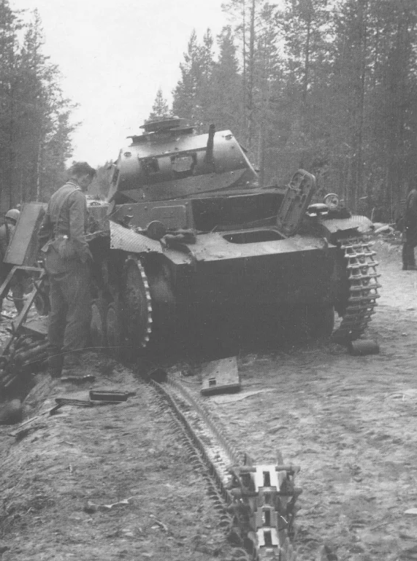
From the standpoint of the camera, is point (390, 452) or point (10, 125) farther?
point (10, 125)

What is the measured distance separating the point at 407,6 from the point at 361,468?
66.4 feet

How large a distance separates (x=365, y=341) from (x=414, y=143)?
21486 millimetres

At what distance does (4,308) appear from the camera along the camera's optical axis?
1506cm

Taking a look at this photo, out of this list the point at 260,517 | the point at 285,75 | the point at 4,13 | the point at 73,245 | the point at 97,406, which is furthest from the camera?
the point at 285,75

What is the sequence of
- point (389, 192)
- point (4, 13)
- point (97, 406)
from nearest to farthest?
point (97, 406) < point (4, 13) < point (389, 192)

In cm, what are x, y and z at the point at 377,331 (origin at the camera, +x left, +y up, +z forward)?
(-190, -57, 935)

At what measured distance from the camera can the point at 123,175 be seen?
403 inches

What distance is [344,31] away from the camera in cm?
2418

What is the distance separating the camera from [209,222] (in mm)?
8908

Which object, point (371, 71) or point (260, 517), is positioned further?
point (371, 71)

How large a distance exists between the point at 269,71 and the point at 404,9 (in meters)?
15.0

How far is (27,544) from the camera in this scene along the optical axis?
393 centimetres

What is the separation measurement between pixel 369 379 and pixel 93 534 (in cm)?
337

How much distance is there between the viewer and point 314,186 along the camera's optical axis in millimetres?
8070

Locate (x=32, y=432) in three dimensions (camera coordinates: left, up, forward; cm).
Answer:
(136, -118, 644)

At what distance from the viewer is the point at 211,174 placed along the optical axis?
10416mm

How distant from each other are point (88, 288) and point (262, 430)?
337 cm

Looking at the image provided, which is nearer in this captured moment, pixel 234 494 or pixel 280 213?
pixel 234 494

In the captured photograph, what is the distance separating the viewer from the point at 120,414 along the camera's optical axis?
6.64 m

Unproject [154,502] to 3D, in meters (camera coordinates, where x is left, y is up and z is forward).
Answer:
(0.28, -1.16, 4.38)

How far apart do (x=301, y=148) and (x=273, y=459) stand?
2879 centimetres

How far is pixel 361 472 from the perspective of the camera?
4.53 metres
